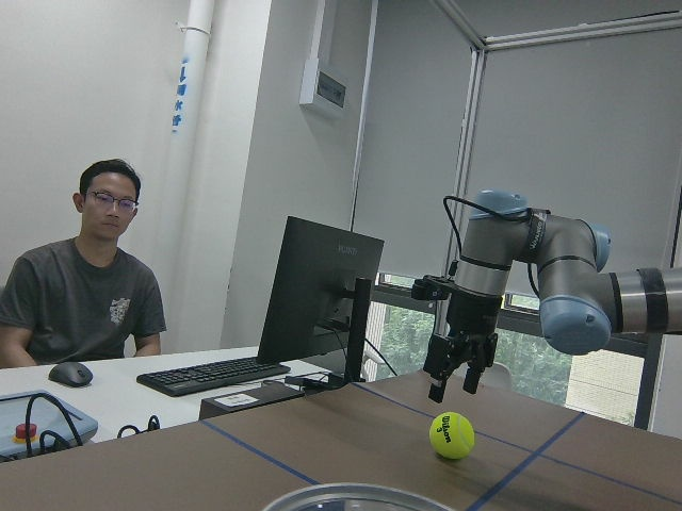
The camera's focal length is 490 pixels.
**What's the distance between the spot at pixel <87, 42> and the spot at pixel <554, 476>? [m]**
2.45 m.

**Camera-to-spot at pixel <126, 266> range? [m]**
1.68 m.

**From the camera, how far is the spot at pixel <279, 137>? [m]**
2.52 m.

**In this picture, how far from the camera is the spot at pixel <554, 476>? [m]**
0.75 m.

